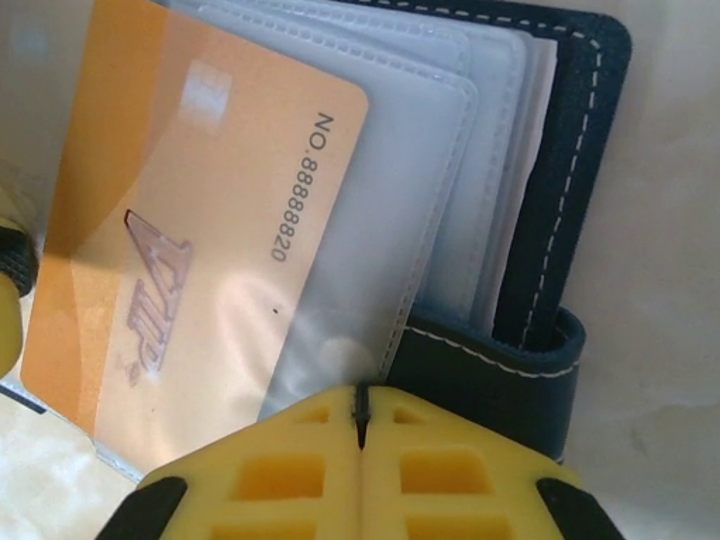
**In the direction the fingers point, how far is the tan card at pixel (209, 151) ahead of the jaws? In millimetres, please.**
17

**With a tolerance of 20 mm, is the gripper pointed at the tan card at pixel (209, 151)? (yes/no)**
no

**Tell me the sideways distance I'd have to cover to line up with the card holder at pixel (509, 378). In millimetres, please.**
20 right

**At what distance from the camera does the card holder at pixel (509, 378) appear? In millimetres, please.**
78

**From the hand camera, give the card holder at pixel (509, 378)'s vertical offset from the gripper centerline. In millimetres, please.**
17 up

